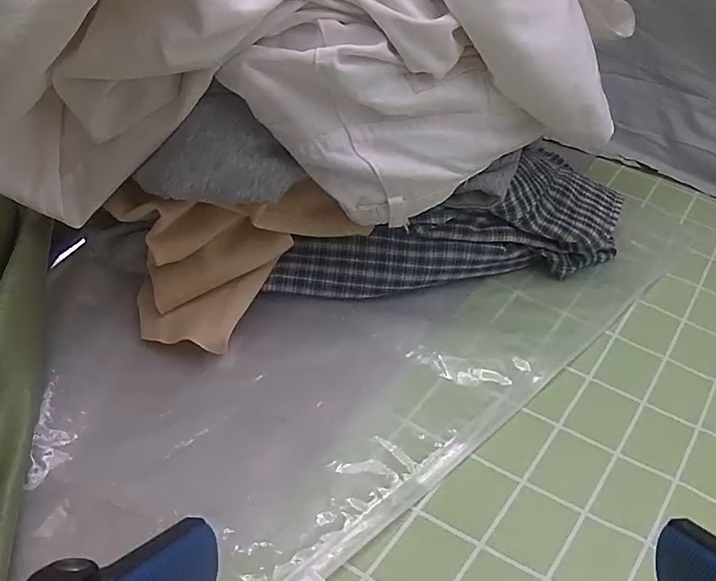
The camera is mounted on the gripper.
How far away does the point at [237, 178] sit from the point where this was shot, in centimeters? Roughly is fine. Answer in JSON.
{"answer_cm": 38}
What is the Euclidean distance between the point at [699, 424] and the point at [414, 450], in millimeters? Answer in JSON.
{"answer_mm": 177}
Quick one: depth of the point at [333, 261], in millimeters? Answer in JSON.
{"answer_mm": 451}
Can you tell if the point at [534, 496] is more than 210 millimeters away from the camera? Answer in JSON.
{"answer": true}
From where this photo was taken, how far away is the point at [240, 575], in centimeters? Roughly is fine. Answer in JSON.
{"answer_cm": 30}
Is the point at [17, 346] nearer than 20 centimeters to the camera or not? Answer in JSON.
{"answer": false}
